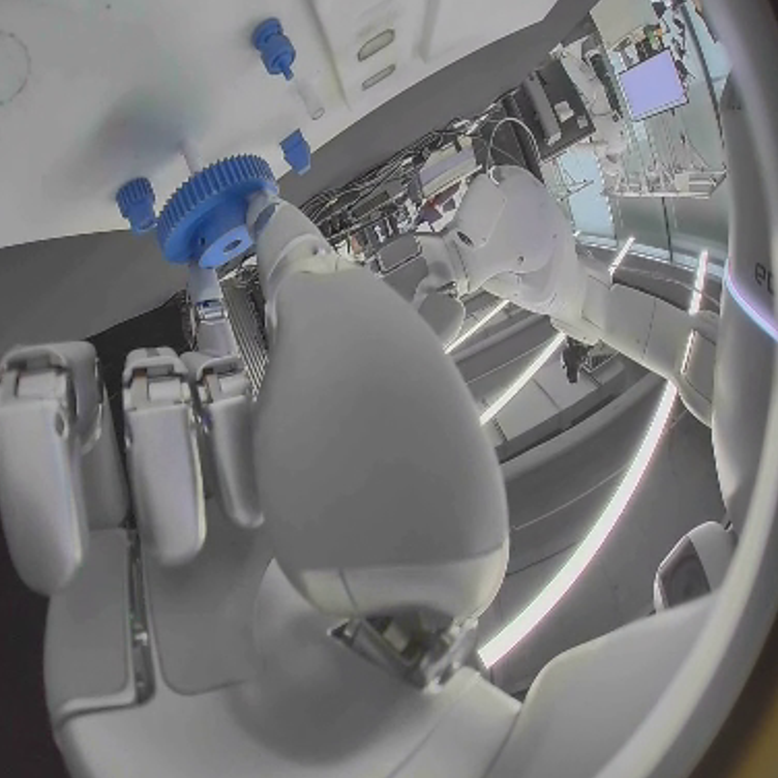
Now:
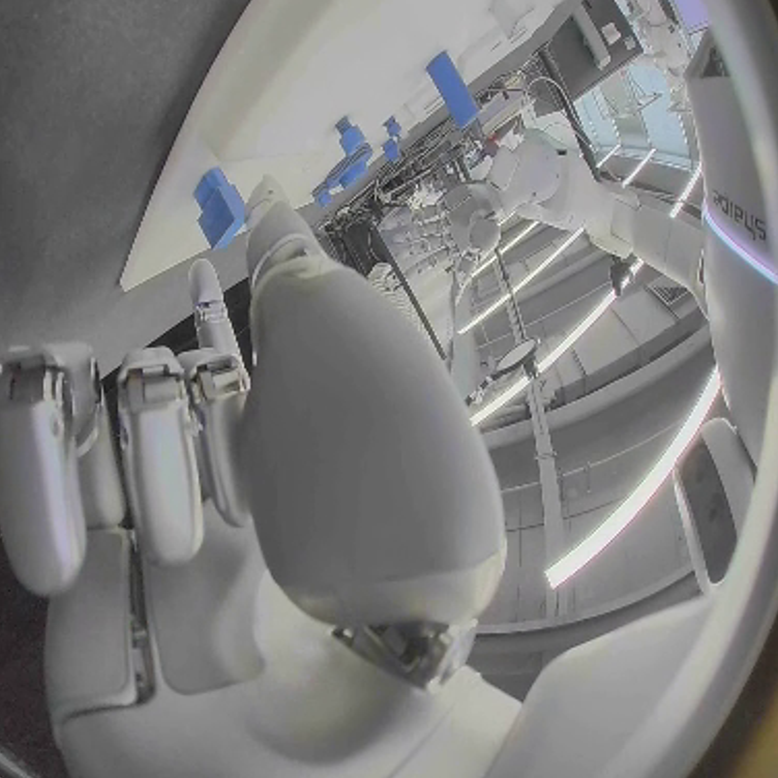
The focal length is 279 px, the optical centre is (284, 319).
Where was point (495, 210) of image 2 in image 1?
[455, 279]
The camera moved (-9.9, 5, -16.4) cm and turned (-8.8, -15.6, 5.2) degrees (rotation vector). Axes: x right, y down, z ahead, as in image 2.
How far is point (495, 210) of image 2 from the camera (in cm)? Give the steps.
Match in image 1: (455, 279)
Lens distortion: too large to triangulate
Depth ≈ 34.3 cm
